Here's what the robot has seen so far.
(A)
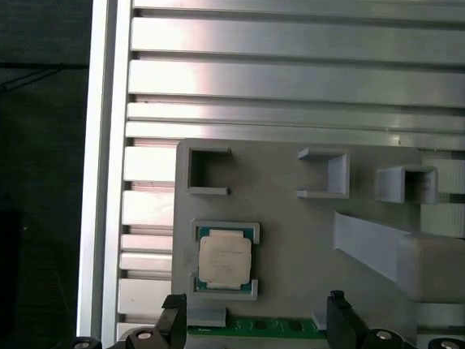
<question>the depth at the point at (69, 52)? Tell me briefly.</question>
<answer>1193 mm.</answer>
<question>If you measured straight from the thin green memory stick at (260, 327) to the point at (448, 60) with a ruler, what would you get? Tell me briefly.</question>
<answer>Somewhere around 292 mm.</answer>
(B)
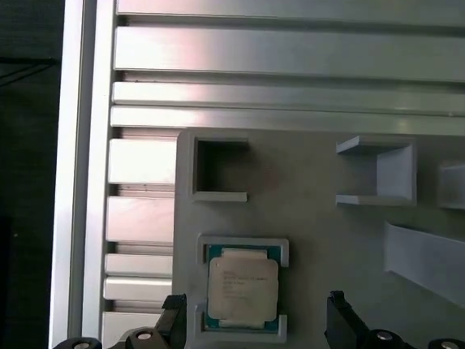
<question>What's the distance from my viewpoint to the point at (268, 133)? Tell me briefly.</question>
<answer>It's about 217 mm away.</answer>
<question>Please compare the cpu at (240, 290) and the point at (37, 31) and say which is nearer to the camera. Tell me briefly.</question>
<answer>The cpu at (240, 290) is in front.</answer>
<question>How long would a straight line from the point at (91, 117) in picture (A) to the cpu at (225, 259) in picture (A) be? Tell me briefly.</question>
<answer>Straight line: 175 mm.</answer>
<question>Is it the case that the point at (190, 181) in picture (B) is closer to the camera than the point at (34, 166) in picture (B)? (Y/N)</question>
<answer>Y</answer>
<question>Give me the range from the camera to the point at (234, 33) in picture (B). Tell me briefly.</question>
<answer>I'd estimate 226 mm.</answer>
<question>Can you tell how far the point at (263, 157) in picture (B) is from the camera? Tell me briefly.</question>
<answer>Approximately 216 mm.</answer>
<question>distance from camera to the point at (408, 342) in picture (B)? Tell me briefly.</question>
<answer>210 mm or so.</answer>
